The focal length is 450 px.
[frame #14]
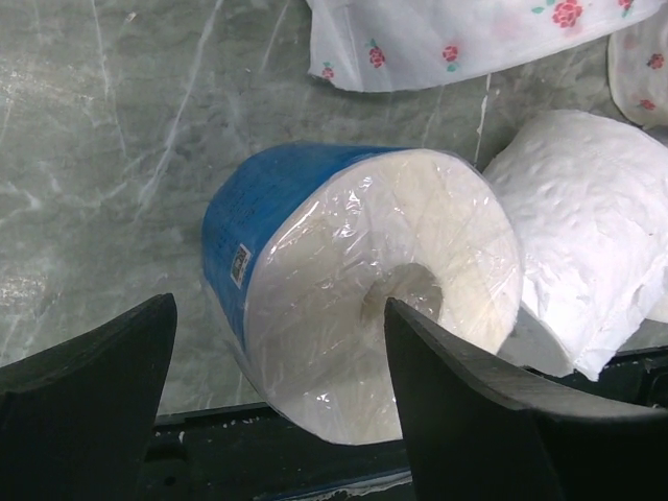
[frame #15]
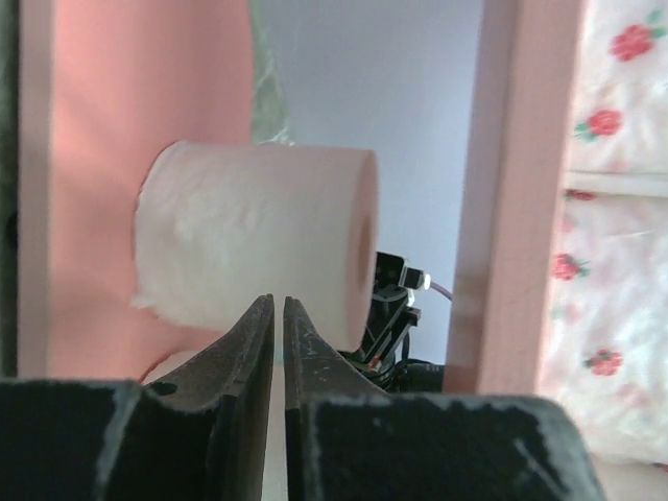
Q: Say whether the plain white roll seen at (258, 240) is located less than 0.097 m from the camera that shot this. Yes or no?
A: no
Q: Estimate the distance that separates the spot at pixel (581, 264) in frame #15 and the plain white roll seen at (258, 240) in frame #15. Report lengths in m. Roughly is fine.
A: 0.12
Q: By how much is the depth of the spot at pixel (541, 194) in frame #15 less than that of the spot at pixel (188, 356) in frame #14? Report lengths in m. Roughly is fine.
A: 0.12
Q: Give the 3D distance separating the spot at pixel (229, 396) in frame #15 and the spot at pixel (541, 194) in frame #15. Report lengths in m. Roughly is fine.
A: 0.09
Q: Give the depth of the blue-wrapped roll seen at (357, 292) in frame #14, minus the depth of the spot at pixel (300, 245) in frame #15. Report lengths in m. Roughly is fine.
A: -0.04
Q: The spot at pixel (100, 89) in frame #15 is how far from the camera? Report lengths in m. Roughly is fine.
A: 0.18
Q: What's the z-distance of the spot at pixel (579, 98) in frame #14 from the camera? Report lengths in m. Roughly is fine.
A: 0.31
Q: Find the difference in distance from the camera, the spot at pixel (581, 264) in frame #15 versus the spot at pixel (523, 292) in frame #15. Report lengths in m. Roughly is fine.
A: 0.03
